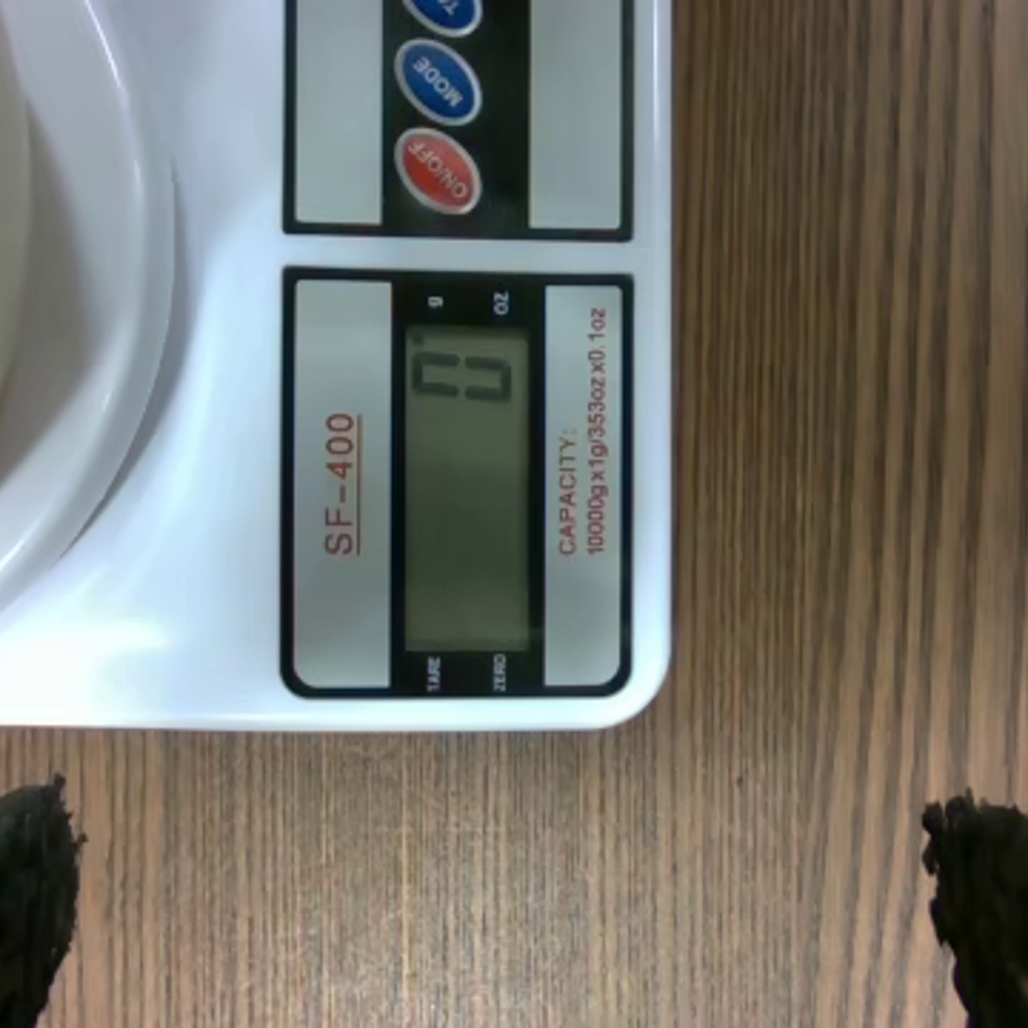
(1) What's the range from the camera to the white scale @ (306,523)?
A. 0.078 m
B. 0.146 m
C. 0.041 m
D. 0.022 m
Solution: B.
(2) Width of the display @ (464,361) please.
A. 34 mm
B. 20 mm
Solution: B.
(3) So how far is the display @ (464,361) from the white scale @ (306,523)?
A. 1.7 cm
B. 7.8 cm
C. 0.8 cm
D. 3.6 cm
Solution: D.
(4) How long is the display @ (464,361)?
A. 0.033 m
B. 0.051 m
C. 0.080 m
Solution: B.
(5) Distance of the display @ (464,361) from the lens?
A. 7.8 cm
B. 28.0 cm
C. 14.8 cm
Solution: C.
